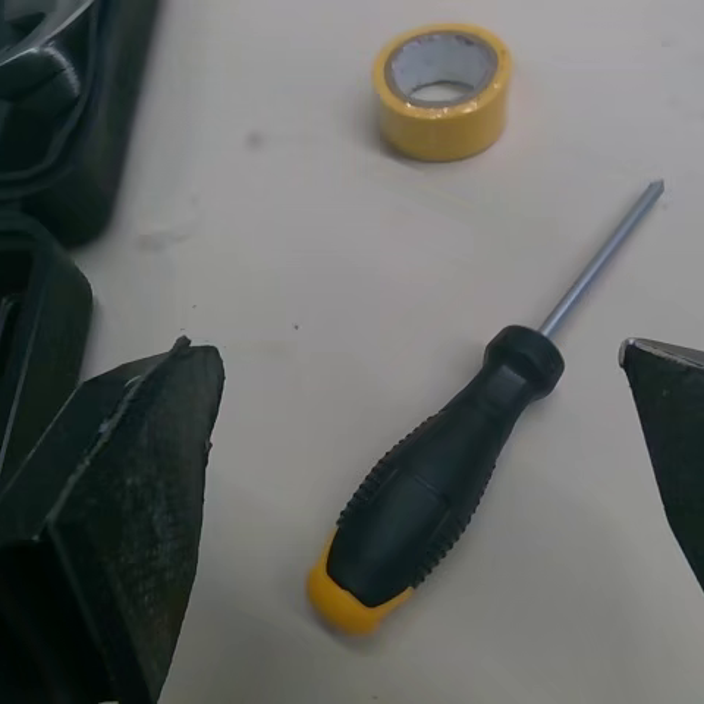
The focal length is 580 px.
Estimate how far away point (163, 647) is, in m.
0.068
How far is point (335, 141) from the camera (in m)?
0.206
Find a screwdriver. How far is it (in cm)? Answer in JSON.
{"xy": [414, 505], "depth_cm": 12.5}
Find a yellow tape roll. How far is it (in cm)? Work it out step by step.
Location: (462, 57)
Endpoints: (376, 92), (506, 92)
Size in the image = 506 - 376 = 130 px
Real size ≈ 4.2 cm
Distance = focal length × real size / size in the image = 580 × 4.2 / 130 = 18.7 cm
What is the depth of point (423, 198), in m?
0.188
